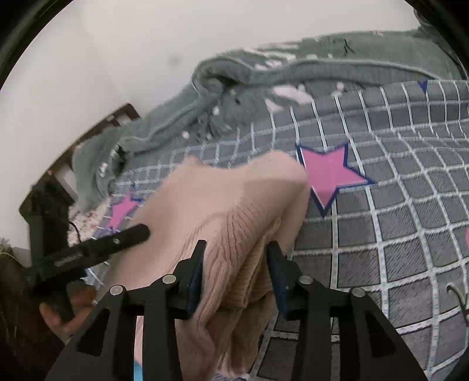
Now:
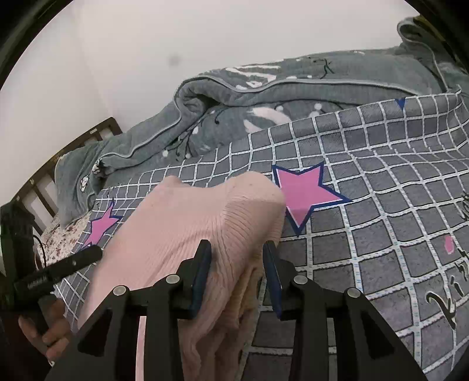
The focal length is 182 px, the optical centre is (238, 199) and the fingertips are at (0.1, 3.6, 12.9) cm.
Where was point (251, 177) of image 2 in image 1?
[273, 159]
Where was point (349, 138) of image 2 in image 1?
[373, 118]
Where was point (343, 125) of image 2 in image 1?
[367, 105]
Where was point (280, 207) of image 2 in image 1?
[299, 189]
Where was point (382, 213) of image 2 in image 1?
[407, 197]
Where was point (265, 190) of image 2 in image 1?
[286, 172]
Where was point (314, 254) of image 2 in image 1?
[340, 236]
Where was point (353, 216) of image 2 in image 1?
[378, 199]
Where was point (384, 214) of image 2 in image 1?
[409, 198]
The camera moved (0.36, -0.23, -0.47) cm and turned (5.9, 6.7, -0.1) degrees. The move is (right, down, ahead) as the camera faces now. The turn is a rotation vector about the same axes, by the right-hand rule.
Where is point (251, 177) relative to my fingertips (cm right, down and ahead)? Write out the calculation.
Same point in image 1: (273, 159)
Lens distortion: small
Without the rotation = (273, 159) rotated by (-5.9, -6.7, 0.1) degrees = (251, 179)
Shift in y = 179 − 177 = 2 px, too small to triangulate
Estimated depth ≈ 19.2 cm
Right of the camera = (x − centre x) × depth ÷ focal length = (251 − 238) × 19.2 ÷ 182 = 1.4 cm
Down from the camera = (y − centre y) × depth ÷ focal length = (177 − 199) × 19.2 ÷ 182 = -2.3 cm
Offset = (right, down, depth) − fingertips = (1.4, -2.3, 19.2) − (0.1, 3.6, 12.9) = (1.3, -5.9, 6.3) cm
Between the fingers? no
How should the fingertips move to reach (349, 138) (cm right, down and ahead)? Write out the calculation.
Same point in image 1: (373, 118)
Lens distortion: too large to triangulate
Estimated depth ≈ 24.6 cm
Right of the camera ≈ 18.4 cm
Down from the camera ≈ -10.1 cm
Offset = (right, down, depth) − fingertips = (18.4, -10.1, 24.6) − (0.1, 3.6, 12.9) = (18.3, -13.7, 11.7) cm
Between the fingers? no
